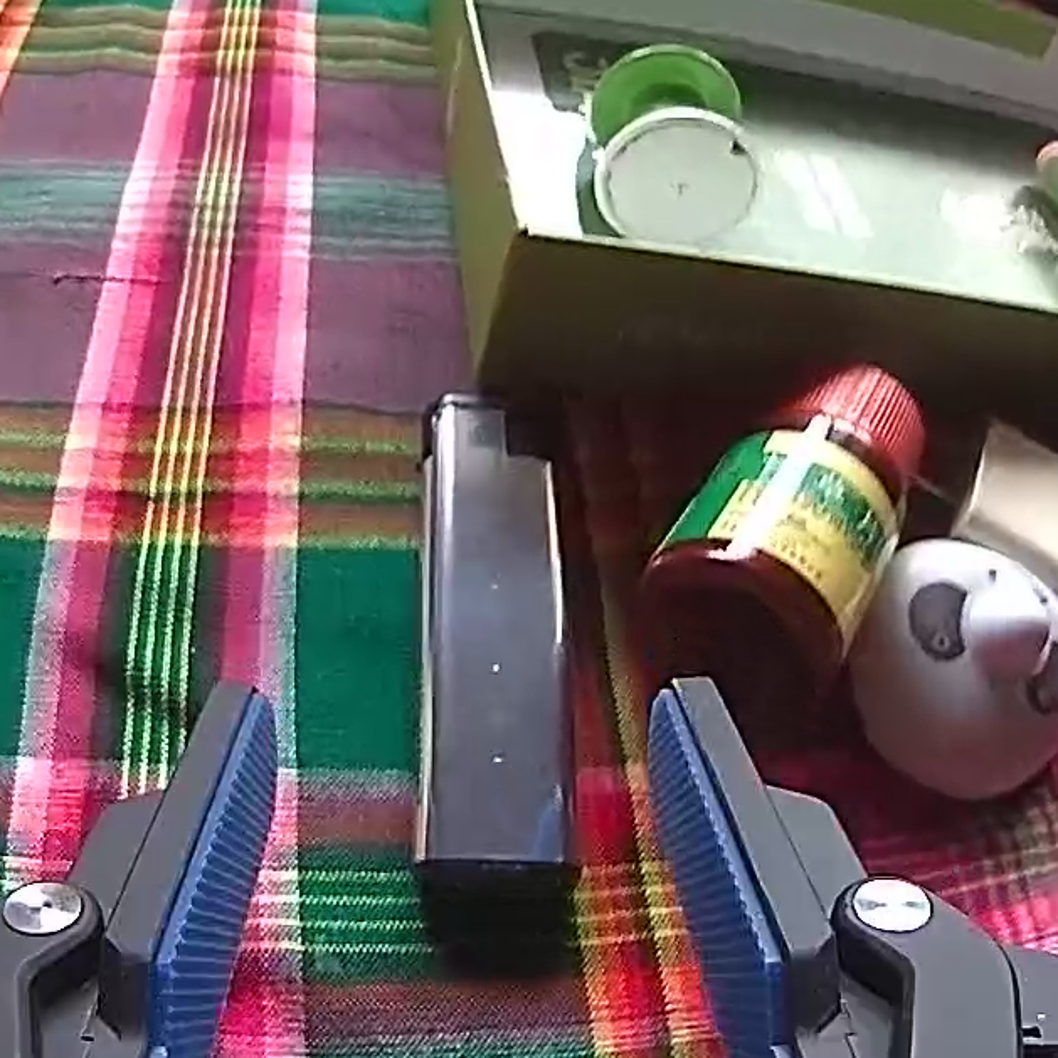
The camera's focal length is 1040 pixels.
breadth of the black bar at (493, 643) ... 2.0 cm
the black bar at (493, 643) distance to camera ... 14.2 cm
